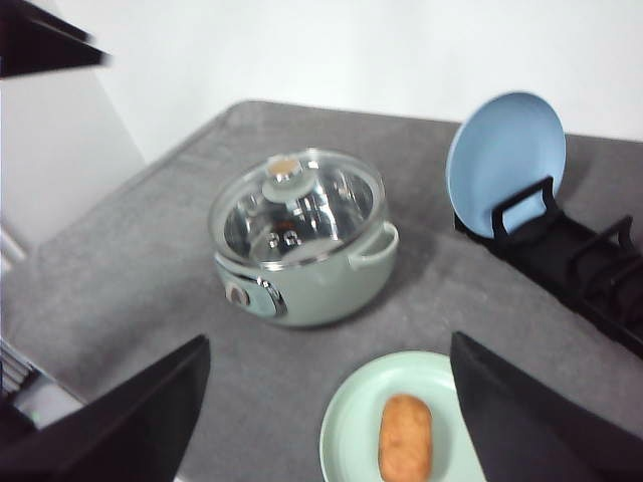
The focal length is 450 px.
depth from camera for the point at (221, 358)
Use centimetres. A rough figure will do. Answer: 61 cm
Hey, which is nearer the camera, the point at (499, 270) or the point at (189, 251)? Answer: the point at (499, 270)
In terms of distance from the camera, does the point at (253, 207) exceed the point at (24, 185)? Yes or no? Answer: no
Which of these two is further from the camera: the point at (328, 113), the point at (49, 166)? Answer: the point at (49, 166)
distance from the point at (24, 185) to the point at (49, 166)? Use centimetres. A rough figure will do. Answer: 10 cm
